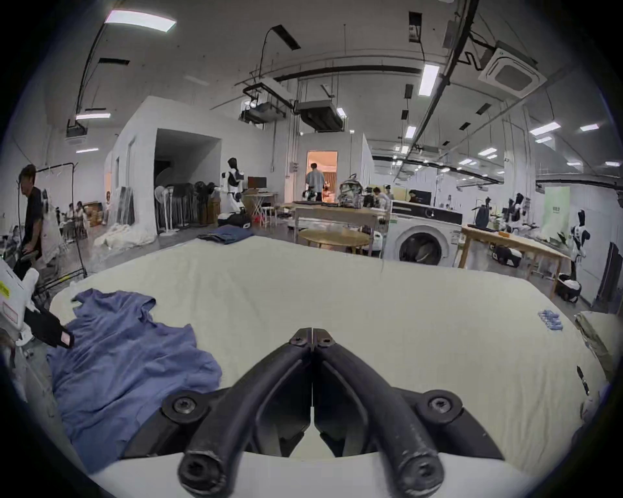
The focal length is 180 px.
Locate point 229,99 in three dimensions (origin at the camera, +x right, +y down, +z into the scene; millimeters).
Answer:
(-2384, -4352, 3857)

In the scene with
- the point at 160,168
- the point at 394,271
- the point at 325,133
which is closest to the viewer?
the point at 394,271

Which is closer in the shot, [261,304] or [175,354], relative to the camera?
[175,354]

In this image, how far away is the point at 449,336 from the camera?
1.098 feet

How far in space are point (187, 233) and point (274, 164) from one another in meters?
3.81

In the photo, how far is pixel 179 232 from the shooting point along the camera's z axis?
3.48 m

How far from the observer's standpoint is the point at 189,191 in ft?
13.17

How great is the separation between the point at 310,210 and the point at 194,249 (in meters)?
1.03

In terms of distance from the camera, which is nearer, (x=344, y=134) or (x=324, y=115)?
(x=324, y=115)

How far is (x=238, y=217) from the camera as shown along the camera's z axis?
3506 mm

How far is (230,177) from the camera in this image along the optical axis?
3355mm

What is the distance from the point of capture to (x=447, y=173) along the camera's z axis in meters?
5.49

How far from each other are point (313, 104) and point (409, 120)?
367.8 centimetres

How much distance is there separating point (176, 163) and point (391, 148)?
7.89 m

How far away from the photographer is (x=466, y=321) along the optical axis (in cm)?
37.4

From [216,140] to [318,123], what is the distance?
10.185 ft

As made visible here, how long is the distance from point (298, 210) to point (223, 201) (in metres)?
3.84

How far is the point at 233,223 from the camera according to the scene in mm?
3481

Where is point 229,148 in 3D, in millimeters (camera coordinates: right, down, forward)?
(-2320, -2866, 4396)

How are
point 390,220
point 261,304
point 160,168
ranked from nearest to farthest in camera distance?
1. point 261,304
2. point 390,220
3. point 160,168

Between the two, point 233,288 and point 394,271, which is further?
point 394,271

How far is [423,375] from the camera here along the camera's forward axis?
249 millimetres

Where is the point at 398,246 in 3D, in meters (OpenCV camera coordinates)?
(0.670, -0.017, 1.315)
